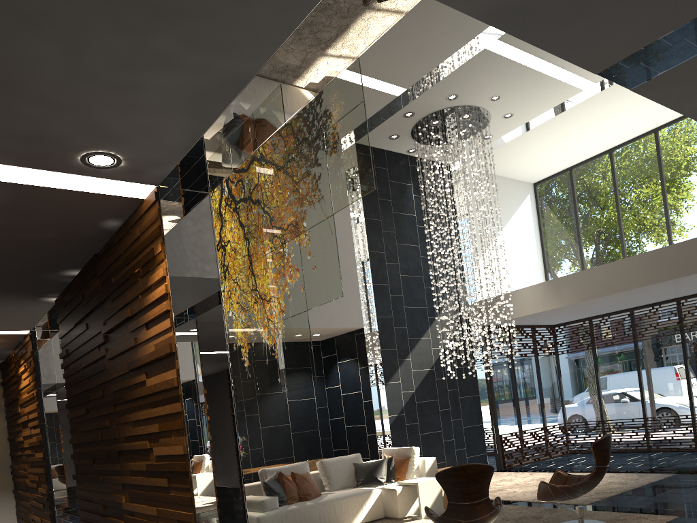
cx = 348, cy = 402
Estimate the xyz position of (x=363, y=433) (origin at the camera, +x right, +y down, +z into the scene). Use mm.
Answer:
(258, 519, 9874)

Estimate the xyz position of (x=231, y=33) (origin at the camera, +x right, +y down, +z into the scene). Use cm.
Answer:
(-41, -130, 206)

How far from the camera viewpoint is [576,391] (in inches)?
491

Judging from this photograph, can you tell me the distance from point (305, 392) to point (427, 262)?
3.23 meters

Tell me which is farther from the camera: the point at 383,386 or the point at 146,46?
the point at 383,386

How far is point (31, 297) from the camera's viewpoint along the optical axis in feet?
17.3

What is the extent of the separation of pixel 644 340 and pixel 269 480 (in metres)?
8.12

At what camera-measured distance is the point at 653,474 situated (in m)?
8.57

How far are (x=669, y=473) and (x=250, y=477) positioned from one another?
20.9 feet

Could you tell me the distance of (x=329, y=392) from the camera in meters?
10.6

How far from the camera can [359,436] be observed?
392 inches

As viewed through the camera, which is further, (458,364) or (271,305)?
(458,364)

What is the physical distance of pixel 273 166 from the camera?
4.57 m

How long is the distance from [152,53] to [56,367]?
216 inches

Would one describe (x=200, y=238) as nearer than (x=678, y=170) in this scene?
Yes

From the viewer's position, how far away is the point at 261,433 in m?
9.80

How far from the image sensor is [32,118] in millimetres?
2436

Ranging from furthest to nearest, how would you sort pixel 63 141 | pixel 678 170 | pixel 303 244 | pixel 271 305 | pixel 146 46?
pixel 678 170 > pixel 271 305 > pixel 303 244 > pixel 63 141 > pixel 146 46

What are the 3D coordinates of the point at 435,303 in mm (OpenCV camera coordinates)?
(1595, -1808, 10701)

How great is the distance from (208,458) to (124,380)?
1145 millimetres

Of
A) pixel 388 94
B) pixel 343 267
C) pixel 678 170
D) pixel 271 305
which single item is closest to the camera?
pixel 271 305

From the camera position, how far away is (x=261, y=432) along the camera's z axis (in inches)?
386

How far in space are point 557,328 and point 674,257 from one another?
13.9ft
